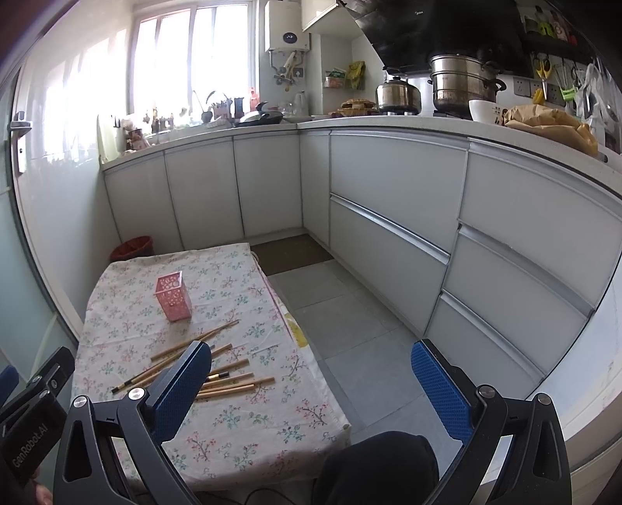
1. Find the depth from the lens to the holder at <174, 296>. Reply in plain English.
The distance from the camera to the holder at <174, 296> is 50.6 cm.
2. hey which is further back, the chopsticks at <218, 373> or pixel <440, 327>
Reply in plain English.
Of the chopsticks at <218, 373> and pixel <440, 327>, the more distant from the viewpoint is pixel <440, 327>.
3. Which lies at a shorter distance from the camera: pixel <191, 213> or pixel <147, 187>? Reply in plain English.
Of pixel <191, 213> and pixel <147, 187>, the lower depth value goes to pixel <147, 187>.
